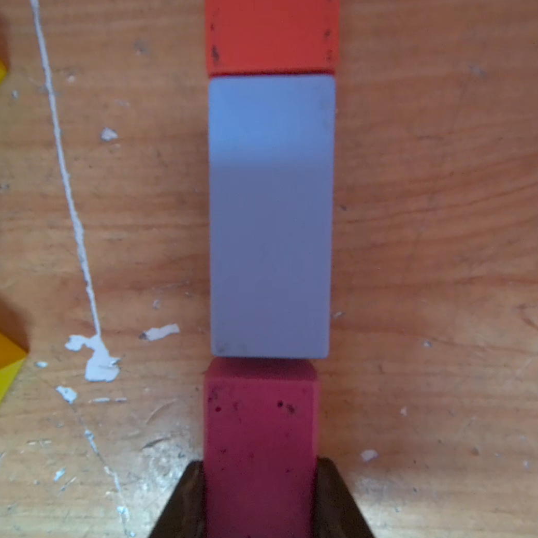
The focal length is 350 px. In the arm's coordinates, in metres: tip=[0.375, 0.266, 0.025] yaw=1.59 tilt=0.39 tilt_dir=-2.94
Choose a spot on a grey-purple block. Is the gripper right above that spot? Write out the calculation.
Grey-purple block: pixel (270, 214)
Going straight down, the gripper lands at: (263, 479)
Offset right in the picture ≈ 0.001 m
Offset up in the picture ≈ 0.066 m
Picture right, in the arm's axes = (cos(yaw), sin(yaw)) = (cos(1.59), sin(1.59)) = (-0.019, 1.000)
Picture up, in the arm's axes = (-sin(yaw), cos(yaw)) = (-1.000, -0.019)
Move = offset right × picture right + offset up × picture up = 0.001 × (-0.019, 1.000) + 0.066 × (-1.000, -0.019) = (-0.066, 0.000) m
New position = tip + move = (0.375, 0.266) + (-0.066, 0.000) = (0.309, 0.266) m
Distance to move = √((-0.066)² + 0.000²) = 0.066 m
Lined up (within 0.02 m)? 0.066 ≥ 0.02, so no
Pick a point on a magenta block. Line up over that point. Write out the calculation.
Magenta block: pixel (260, 424)
Going straight down, the gripper lands at: (263, 479)
Offset right in the picture ≈ -0.001 m
Offset up in the picture ≈ 0.020 m
Picture right, in the arm's axes = (cos(yaw), sin(yaw)) = (cos(1.59), sin(1.59)) = (-0.019, 1.000)
Picture up, in the arm's axes = (-sin(yaw), cos(yaw)) = (-1.000, -0.019)
Move = offset right × picture right + offset up × picture up = -0.001 × (-0.019, 1.000) + 0.020 × (-1.000, -0.019) = (-0.020, -0.001) m
New position = tip + move = (0.375, 0.266) + (-0.020, -0.001) = (0.355, 0.265) m
Distance to move = √((-0.020)² + (-0.001)²) = 0.02002 m
Lined up before the move (within 0.02 m)? 0.02002 ≥ 0.02, so no
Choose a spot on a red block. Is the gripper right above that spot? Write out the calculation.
Red block: pixel (273, 25)
Going straight down, the gripper lands at: (263, 479)
Offset right in the picture ≈ 0.002 m
Offset up in the picture ≈ 0.104 m
Picture right, in the arm's axes = (cos(yaw), sin(yaw)) = (cos(1.59), sin(1.59)) = (-0.019, 1.000)
Picture up, in the arm's axes = (-sin(yaw), cos(yaw)) = (-1.000, -0.019)
Move = offset right × picture right + offset up × picture up = 0.002 × (-0.019, 1.000) + 0.104 × (-1.000, -0.019) = (-0.104, 0.000) m
New position = tip + move = (0.375, 0.266) + (-0.104, 0.000) = (0.271, 0.266) m
Distance to move = √((-0.104)² + 0.000²) = 0.104 m
Lined up (within 0.02 m)? 0.104 ≥ 0.02, so no
